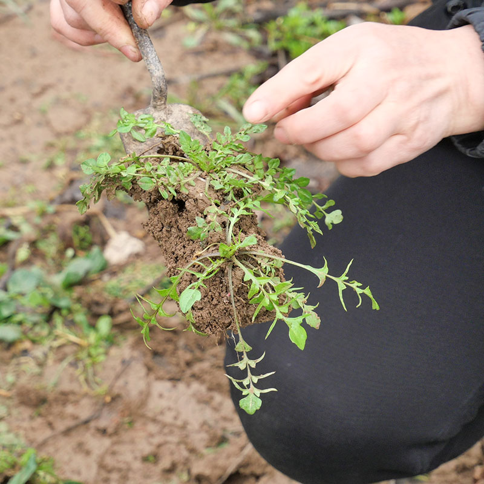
The point at column 222, row 210 to the clump of soil at column 187, row 248, how far? Answer in inches. Digits only.
Answer: 1.3
Given the point at column 376, row 276 and the point at column 342, row 120, return the one farther from the camera.
Answer: point at column 376, row 276
what is distance between the point at column 342, row 120 and the point at column 376, row 276
Answer in inches. Digits only.
Answer: 5.0
Under 10 inches from the camera, the point at column 233, row 173? True or false?
Answer: False
Is distance camera to the clump of soil at column 187, row 248 smaller than 30 inches? True or false?
Answer: True
